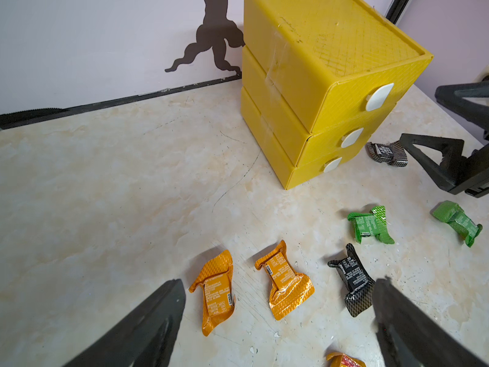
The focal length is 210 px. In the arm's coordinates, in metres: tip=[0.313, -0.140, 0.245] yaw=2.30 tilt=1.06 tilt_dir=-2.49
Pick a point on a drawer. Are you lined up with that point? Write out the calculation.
Drawer: at (331, 54)
Going straight down, the gripper lands at: (249, 311)
Offset right in the picture: about 0.068 m
Offset up in the picture: about 0.228 m
Picture right, in the arm's axes = (cos(yaw), sin(yaw)) = (cos(2.30), sin(2.30)) = (-0.666, 0.746)
Picture up, in the arm's axes = (-sin(yaw), cos(yaw)) = (-0.746, -0.666)
Move = offset right * picture right + offset up * picture up = 0.068 * (-0.666, 0.746) + 0.228 * (-0.746, -0.666) = (-0.215, -0.101) m
New position = tip + move = (0.313, -0.140) + (-0.215, -0.101) = (0.098, -0.241) m
Length of the move = sqrt((-0.215)^2 + (-0.101)^2) = 0.238 m
Lined up (within 0.02 m)? 0.238 >= 0.02, so no
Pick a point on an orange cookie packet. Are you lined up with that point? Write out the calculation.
Orange cookie packet: at (292, 288)
Going straight down, the gripper lands at: (249, 311)
Offset right in the picture: about 0.062 m
Offset up in the picture: about 0.027 m
Picture right, in the arm's axes = (cos(yaw), sin(yaw)) = (cos(2.30), sin(2.30)) = (-0.666, 0.746)
Picture up, in the arm's axes = (-sin(yaw), cos(yaw)) = (-0.746, -0.666)
Move = offset right * picture right + offset up * picture up = 0.062 * (-0.666, 0.746) + 0.027 * (-0.746, -0.666) = (-0.061, 0.028) m
New position = tip + move = (0.313, -0.140) + (-0.061, 0.028) = (0.252, -0.112) m
Length of the move = sqrt((-0.061)^2 + 0.028^2) = 0.067 m
Lined up (within 0.02 m)? 0.067 >= 0.02, so no
